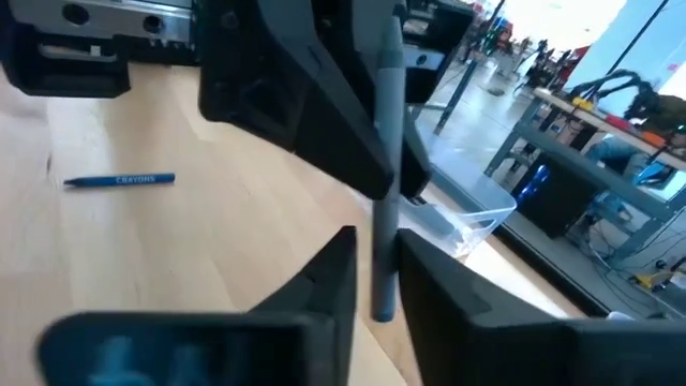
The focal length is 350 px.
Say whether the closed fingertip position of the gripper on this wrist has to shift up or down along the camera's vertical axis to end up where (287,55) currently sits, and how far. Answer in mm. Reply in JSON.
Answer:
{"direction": "up", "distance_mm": 60}

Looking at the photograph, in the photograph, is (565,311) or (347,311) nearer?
(347,311)

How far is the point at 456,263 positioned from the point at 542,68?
183.85 inches

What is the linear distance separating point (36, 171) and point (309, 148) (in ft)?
1.042

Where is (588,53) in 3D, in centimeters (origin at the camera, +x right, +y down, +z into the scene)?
(245.8, -138.4, 342.5)

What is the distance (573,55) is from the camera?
3623mm

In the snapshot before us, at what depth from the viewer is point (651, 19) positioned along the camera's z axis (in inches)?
121.07

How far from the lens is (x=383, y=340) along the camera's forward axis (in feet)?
0.930

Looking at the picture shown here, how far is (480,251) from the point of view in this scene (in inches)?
17.69

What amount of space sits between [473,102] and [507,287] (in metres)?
4.956

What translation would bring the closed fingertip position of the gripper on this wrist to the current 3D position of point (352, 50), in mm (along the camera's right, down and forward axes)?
(-7, -67, 10)

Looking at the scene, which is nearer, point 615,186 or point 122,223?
point 122,223

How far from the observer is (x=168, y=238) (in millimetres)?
293

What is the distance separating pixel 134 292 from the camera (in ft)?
0.800

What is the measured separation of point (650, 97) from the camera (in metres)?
2.637

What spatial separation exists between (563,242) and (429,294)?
3120mm

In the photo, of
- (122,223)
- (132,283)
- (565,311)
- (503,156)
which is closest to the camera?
(132,283)

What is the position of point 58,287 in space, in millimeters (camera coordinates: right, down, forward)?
(-187, 63, 228)

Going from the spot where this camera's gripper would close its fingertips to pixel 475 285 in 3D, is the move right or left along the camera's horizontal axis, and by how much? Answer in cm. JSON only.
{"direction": "right", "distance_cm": 1.7}

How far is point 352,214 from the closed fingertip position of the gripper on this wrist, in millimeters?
307

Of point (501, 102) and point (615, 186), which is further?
point (501, 102)

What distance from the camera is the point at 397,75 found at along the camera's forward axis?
0.337ft

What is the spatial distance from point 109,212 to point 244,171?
5.96 inches

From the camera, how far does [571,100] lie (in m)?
2.779

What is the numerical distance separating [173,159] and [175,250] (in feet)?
0.455

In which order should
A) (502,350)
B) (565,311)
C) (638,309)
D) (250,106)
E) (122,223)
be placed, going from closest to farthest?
(502,350) < (250,106) < (122,223) < (565,311) < (638,309)

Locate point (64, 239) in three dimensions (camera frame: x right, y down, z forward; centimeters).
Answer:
(-20.6, 3.5, 25.8)
